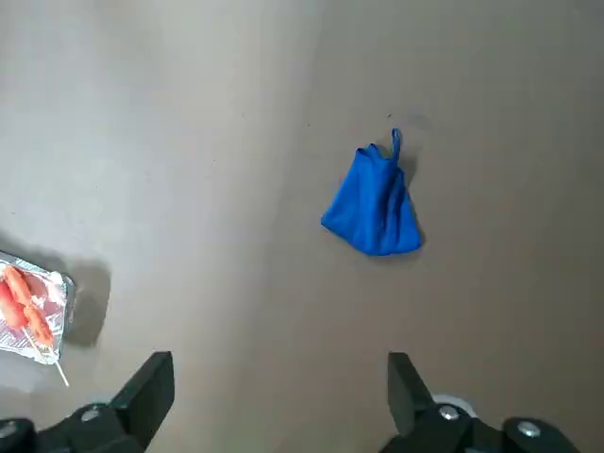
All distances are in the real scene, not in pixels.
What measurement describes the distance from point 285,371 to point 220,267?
0.205 metres

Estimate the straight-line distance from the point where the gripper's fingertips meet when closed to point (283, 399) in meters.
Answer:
0.517

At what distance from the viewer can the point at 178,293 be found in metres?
0.597

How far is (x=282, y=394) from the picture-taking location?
61.4 centimetres

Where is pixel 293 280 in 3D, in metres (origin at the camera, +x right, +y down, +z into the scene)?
(-0.016, 0.084, 0.587)

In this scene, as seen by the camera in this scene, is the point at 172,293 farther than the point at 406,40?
Yes

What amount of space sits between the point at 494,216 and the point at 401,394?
20.45 inches

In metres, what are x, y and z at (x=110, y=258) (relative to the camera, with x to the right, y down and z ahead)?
(-0.314, 0.049, 0.594)

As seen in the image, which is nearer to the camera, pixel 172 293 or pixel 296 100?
pixel 296 100

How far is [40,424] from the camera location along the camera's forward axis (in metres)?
0.639

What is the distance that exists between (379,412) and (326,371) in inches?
4.60

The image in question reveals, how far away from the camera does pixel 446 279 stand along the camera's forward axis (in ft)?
1.895

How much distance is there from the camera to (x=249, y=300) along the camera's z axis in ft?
1.950

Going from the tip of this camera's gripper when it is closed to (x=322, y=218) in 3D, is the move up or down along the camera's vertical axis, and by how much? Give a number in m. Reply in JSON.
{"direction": "up", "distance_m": 0.069}

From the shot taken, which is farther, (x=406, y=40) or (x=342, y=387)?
(x=342, y=387)

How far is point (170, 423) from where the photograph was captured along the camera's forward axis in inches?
24.75

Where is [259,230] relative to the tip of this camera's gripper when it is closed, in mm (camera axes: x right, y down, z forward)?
(-61, -50, 423)

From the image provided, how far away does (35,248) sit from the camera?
1.956ft

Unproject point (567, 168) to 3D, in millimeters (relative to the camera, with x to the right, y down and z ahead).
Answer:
(400, -90, 548)

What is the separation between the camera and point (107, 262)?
1.953 feet

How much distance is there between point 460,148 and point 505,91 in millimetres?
105

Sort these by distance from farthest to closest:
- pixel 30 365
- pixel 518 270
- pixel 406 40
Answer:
pixel 30 365 → pixel 518 270 → pixel 406 40

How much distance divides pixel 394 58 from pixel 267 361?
1.696 feet

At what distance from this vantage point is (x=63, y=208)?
583 millimetres

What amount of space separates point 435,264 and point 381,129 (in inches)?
8.92

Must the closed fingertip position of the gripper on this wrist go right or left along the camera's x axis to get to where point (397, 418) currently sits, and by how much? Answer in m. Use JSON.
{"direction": "right", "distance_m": 0.041}

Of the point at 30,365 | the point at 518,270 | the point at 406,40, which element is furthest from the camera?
the point at 30,365
